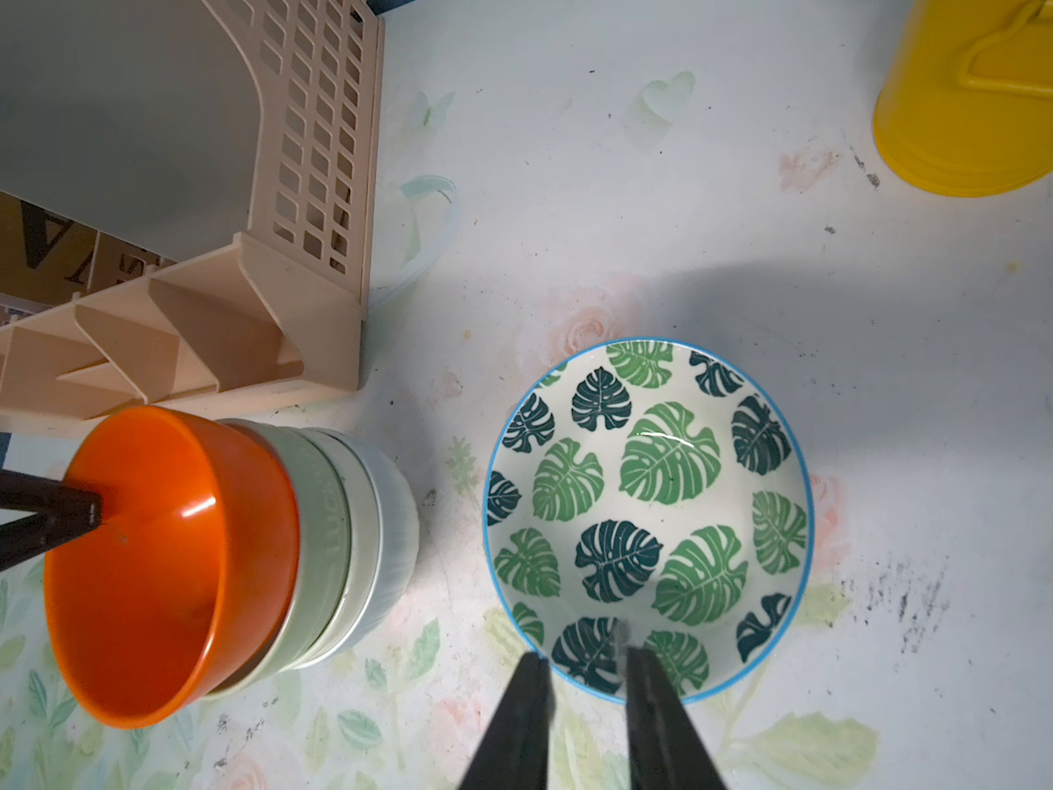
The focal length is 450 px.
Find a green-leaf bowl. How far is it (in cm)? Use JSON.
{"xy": [649, 496], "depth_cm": 21.4}
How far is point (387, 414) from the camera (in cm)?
32.3
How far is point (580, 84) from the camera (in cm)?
32.4
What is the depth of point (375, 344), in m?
0.340
